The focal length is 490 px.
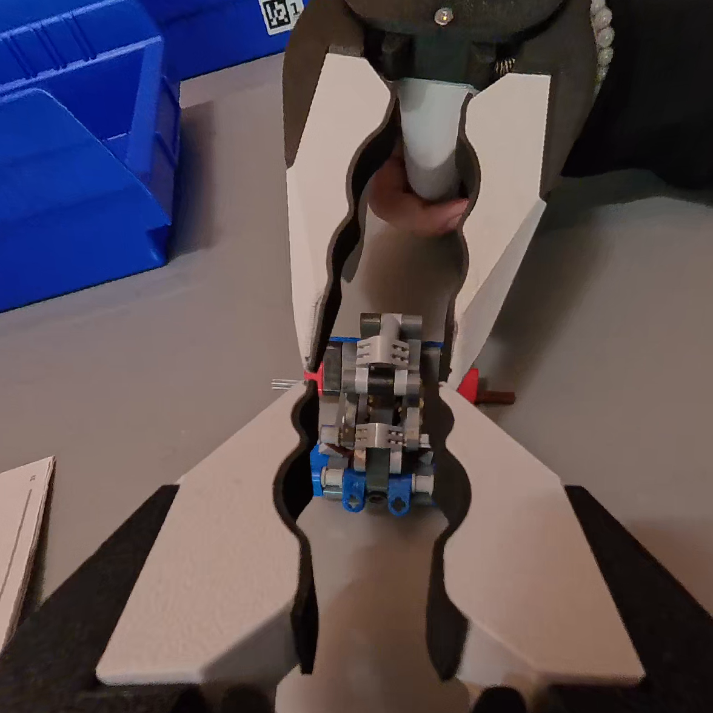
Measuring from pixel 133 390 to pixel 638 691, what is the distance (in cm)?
25.0

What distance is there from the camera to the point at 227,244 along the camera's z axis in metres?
0.320

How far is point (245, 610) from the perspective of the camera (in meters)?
0.066

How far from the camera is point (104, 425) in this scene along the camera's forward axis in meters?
0.242

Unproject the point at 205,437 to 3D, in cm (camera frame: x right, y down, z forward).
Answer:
(-6.9, 4.0, 22.4)

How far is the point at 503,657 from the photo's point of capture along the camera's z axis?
0.193 feet

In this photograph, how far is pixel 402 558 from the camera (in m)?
0.167

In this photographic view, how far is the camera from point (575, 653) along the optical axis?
0.058 m

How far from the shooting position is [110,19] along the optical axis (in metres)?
0.399

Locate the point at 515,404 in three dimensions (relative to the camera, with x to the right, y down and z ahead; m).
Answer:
(0.067, 0.022, 0.200)

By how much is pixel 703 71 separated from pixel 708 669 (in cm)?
24.7

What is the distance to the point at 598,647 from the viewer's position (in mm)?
59

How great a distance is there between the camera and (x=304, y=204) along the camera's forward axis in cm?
16.5

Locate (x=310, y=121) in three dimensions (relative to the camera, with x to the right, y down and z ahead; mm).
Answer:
(-14, -72, 173)
